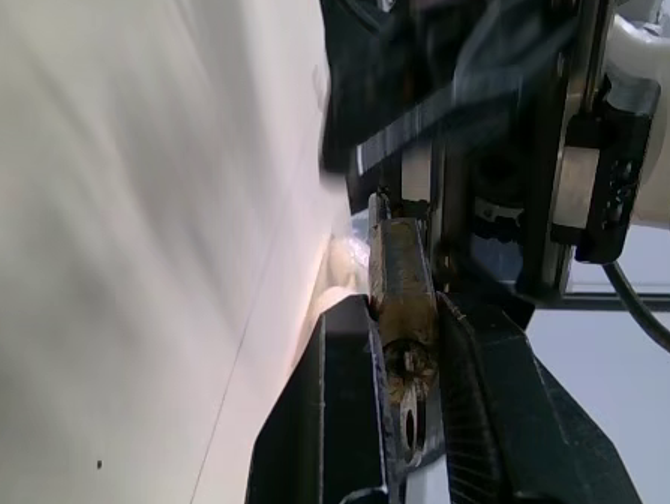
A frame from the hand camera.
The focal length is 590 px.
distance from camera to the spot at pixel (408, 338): 0.092 m
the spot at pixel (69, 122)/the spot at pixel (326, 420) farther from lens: the spot at pixel (69, 122)
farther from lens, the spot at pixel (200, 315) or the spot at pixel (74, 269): the spot at pixel (200, 315)
